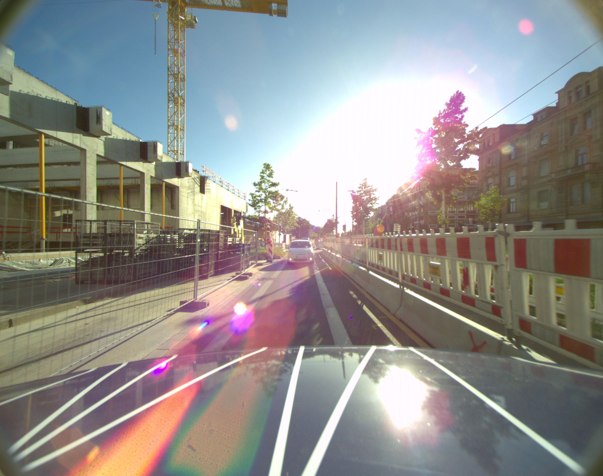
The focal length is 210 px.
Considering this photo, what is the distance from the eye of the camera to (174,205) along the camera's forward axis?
68.7 ft

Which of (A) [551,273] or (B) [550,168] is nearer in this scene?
(A) [551,273]

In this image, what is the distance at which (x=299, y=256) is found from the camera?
1262 centimetres

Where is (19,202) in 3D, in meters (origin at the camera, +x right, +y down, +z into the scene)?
(-30.22, -4.01, 22.63)

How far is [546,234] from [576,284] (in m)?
38.3

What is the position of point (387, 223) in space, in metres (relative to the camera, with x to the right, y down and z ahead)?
(27.65, -5.51, 69.21)

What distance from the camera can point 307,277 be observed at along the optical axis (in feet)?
29.8

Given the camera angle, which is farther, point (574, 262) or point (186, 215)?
point (186, 215)

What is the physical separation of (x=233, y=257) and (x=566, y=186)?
121 feet

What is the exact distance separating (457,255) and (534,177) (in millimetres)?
38939

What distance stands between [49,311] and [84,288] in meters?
2.38

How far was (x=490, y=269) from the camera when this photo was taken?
83.4 inches

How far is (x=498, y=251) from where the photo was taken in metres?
15.3

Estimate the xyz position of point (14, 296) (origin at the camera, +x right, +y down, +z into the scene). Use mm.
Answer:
(-7483, 1469, 5494)

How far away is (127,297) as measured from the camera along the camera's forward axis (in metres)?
5.89

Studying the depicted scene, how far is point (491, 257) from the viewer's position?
6.89 ft

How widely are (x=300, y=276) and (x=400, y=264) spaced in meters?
5.95

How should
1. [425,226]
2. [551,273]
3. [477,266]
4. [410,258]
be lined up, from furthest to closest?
[425,226], [410,258], [477,266], [551,273]

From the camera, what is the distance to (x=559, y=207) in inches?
979

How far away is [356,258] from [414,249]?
4.21m

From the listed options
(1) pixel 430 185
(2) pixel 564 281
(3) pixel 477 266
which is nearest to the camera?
(2) pixel 564 281

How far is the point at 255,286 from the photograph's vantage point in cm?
775

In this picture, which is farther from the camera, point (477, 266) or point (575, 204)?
point (575, 204)
